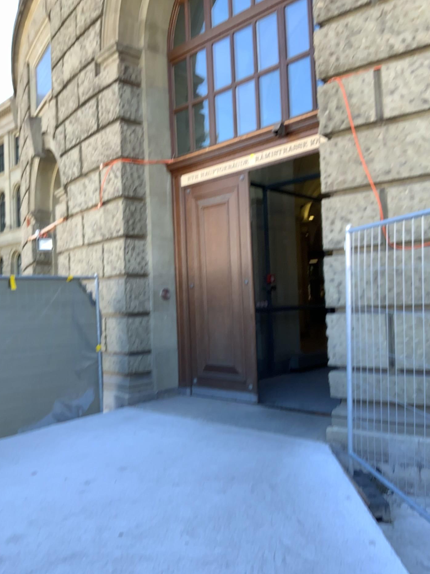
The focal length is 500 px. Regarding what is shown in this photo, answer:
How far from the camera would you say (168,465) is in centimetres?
404

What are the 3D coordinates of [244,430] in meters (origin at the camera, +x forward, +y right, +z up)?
(4.82, 0.29, -1.40)

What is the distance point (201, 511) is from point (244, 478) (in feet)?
1.83

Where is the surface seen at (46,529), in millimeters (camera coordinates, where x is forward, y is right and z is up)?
(3064, -1038, -1497)

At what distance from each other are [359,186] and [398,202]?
363 mm

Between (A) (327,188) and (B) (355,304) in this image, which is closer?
(B) (355,304)

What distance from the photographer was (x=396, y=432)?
390 centimetres

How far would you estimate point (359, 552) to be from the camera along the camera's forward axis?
2.62 m

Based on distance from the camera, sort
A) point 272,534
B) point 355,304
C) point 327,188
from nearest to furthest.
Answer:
point 272,534 < point 355,304 < point 327,188

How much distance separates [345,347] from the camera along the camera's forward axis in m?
4.06

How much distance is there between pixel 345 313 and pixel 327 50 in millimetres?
2294

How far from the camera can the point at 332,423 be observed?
14.6 feet

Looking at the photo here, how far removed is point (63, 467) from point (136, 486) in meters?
0.82

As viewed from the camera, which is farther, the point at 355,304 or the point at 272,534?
the point at 355,304

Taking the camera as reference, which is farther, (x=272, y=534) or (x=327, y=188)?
(x=327, y=188)

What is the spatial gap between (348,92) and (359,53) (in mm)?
317

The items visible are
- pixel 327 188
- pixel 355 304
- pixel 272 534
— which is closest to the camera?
pixel 272 534

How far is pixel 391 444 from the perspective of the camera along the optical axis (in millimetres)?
3888

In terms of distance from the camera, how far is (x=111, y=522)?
123 inches

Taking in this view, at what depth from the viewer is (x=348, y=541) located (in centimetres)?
274

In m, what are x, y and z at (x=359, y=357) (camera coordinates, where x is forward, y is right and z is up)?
(4.21, 1.23, -0.60)

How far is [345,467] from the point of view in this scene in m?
3.93

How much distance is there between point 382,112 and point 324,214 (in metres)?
0.93
